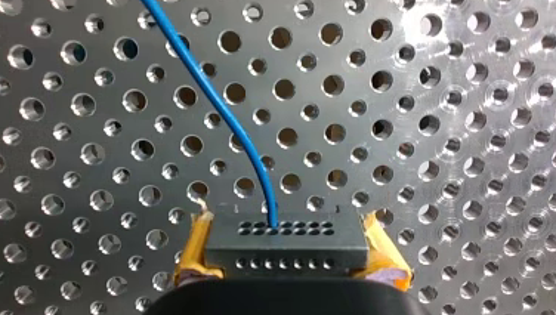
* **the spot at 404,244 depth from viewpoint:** 8in
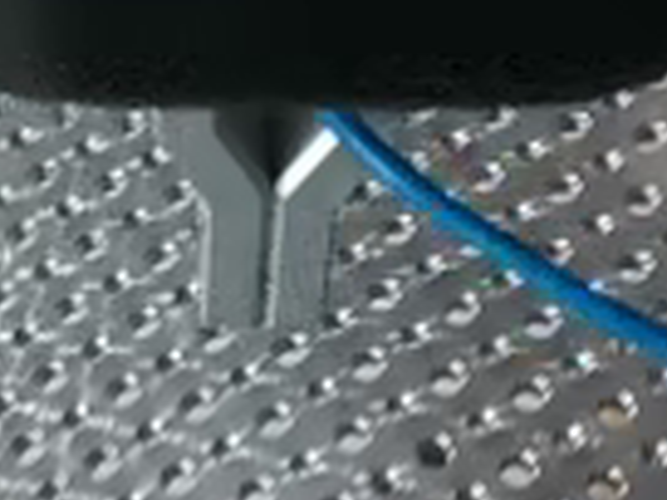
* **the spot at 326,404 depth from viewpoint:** 15in
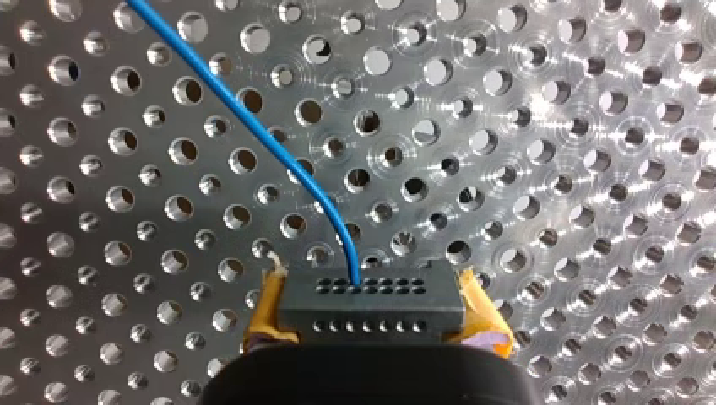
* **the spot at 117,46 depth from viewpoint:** 6in
